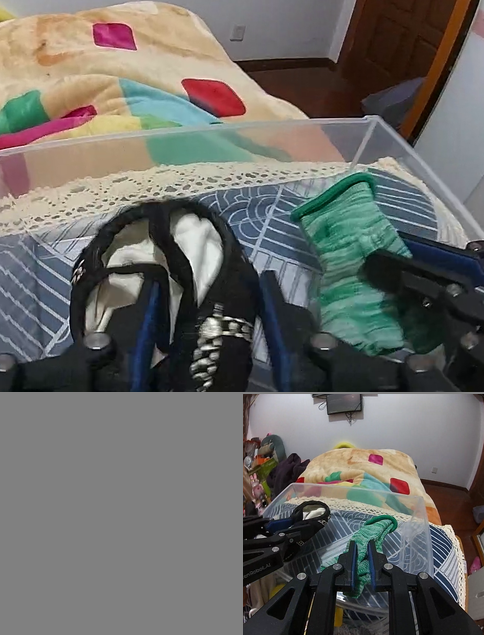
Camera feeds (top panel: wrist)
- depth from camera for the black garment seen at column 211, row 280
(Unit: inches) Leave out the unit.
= 4.7
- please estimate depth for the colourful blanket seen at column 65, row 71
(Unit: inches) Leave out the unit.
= 16.7
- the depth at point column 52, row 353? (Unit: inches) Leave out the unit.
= 5.1
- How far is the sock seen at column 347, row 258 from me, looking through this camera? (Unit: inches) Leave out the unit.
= 6.5
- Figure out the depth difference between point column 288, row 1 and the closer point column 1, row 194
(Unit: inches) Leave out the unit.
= 59.9
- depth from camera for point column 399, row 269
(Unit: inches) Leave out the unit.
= 5.2
